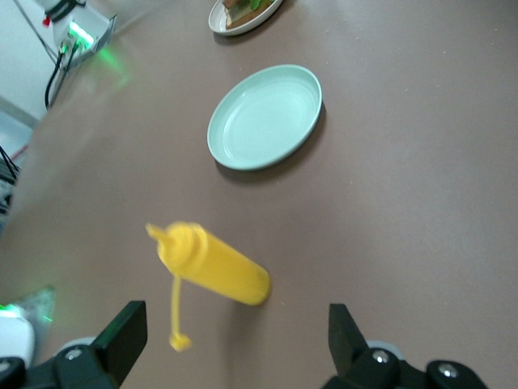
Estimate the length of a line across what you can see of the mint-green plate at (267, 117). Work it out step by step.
Real span ≈ 19.3 cm
Edge pixels: (212, 153), (318, 83)
Span in the image = √((318 − 212)² + (153 − 83)²) = 127 px
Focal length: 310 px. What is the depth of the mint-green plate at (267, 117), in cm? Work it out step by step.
Depth = focal length × real span / span in the image = 310 × 19.3 / 127 = 47.1 cm
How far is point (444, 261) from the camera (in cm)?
30.2
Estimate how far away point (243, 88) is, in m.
0.544
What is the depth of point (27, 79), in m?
1.069
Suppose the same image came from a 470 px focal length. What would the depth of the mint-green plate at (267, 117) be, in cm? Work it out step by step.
Depth = focal length × real span / span in the image = 470 × 19.3 / 127 = 71.4 cm
